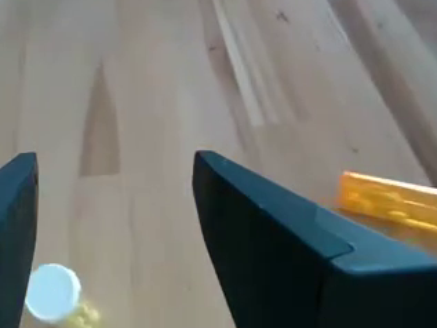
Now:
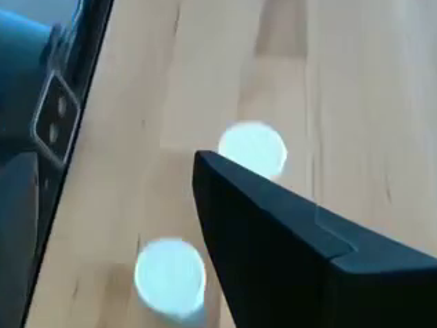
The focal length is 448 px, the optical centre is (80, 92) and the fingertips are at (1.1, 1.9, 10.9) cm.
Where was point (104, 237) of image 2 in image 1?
out of view
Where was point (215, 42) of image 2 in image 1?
[48, 168]
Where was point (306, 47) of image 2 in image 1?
[119, 164]
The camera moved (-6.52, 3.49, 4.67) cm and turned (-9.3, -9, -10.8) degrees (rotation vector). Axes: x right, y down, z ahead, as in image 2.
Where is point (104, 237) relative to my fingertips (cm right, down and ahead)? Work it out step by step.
In image 1: out of view, so can't triangulate
Depth ≈ 24.2 cm
Right of the camera = (x - centre x) × depth / focal length = (104 - 80) × 24.2 / 448 = 1.3 cm
Down from the camera = (y - centre y) × depth / focal length = (237 - 92) × 24.2 / 448 = 7.8 cm
From the fingertips = (right, down, depth) - fingertips = (1.3, 7.8, 24.2) - (1.1, 1.9, 10.9) = (0.2, 5.9, 13.3) cm
Between the fingers? no
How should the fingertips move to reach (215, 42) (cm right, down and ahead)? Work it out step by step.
In image 1: (48, 168)
Lens distortion: small
Without the rotation = (48, 168) rotated by (9.3, 9, 10.8) degrees = (112, 94)
Shift in x = 112 - 215 = -103 px
Pixels from centre = 112 - 80 = 32 px
Depth = (focal length × move right - pixels from centre × move ahead) / shift = (448 × (-6.52) - 32 × 4.67) / (-103) = (-2920.96 - 149.44) / (-103) = -3070.4 / (-103) = 29.8 cm
Right of the camera = (x - centre x) × depth / focal length = (215 - 80) × 29.8 / 448 = 9.0 cm
Down from the camera = (y - centre y) × depth / focal length = (42 - 92) × 29.8 / 448 = -3.3 cm
From the fingertips = (right, down, depth) - fingertips = (9.0, -3.3, 29.8) - (1.1, 1.9, 10.9) = (7.9, -5.2, 18.9) cm
Between the fingers? no
